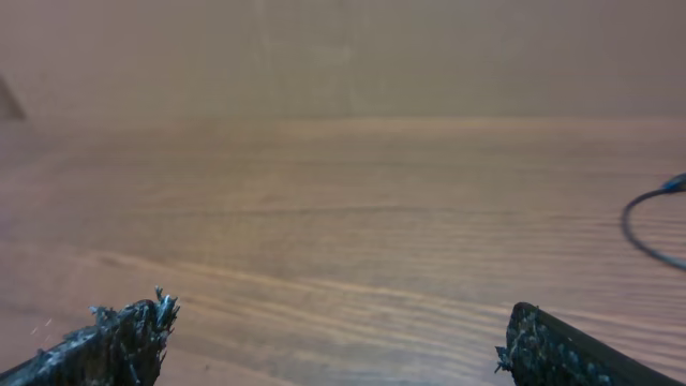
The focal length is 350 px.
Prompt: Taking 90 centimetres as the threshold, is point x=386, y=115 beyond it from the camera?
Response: no

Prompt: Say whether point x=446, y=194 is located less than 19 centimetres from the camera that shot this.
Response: no

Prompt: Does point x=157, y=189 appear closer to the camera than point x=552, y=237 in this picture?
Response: no

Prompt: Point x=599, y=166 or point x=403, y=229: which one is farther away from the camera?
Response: point x=599, y=166

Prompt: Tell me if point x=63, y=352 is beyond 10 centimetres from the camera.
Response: no

